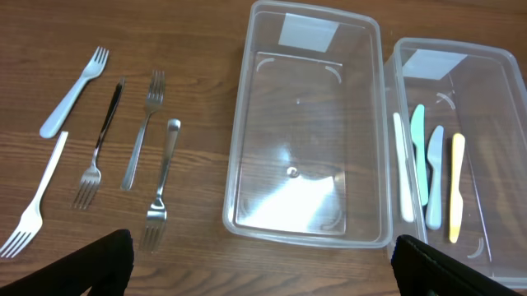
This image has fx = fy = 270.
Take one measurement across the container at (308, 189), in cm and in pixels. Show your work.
Physical size ≈ 18.9 cm
Edges: (234, 117), (386, 133)
Apparent size = √((386 - 234)² + (133 - 117)²) = 153 px
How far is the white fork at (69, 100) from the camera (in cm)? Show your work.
Physical size ≈ 16.2 cm
Edges: (44, 137), (106, 50)
Apparent size = √((106 - 44)² + (137 - 50)²) = 107 px
Depth = focal length × physical size / apparent size = 270 × 16.2 / 107 = 40.9 cm
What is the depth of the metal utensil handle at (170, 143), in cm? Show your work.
Physical size ≈ 10.0 cm
Edges: (164, 185), (174, 119)
Apparent size = √((174 - 164)² + (185 - 119)²) = 67 px
Depth = focal length × physical size / apparent size = 270 × 10.0 / 67 = 40.3 cm
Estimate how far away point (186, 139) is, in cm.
39.6
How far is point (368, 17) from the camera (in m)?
0.380
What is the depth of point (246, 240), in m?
0.360
